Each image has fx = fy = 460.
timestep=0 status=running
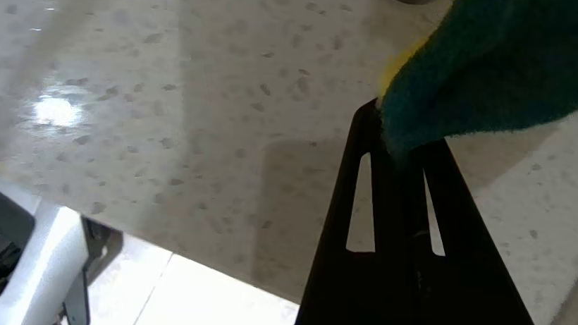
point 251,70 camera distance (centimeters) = 14.0
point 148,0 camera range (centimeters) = 13.3
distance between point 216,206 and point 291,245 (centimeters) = 2.8
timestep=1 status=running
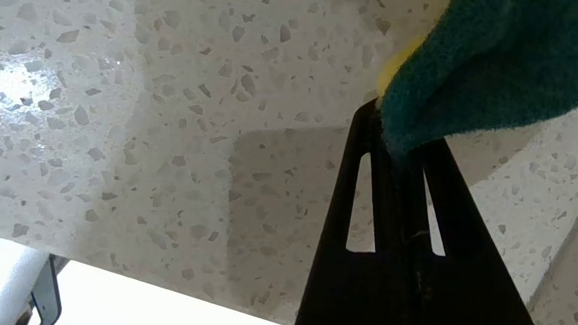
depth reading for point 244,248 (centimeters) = 14.1
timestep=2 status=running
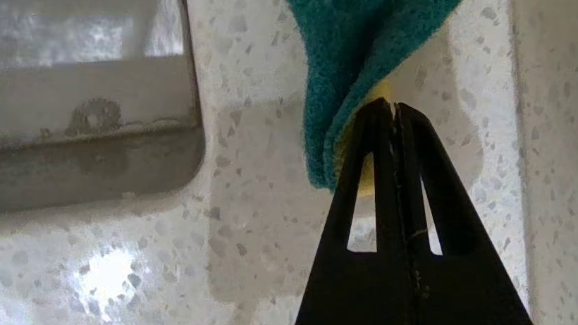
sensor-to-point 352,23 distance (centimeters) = 12.1
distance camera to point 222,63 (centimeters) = 13.9
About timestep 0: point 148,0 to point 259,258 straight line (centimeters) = 8.5
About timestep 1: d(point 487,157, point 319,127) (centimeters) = 5.9
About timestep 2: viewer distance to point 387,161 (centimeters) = 10.6
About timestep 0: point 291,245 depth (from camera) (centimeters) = 15.3
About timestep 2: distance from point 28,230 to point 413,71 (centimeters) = 12.3
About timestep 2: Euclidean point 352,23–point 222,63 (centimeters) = 4.2
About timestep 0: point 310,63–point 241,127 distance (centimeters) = 2.9
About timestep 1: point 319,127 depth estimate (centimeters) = 13.6
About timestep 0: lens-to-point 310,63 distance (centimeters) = 14.1
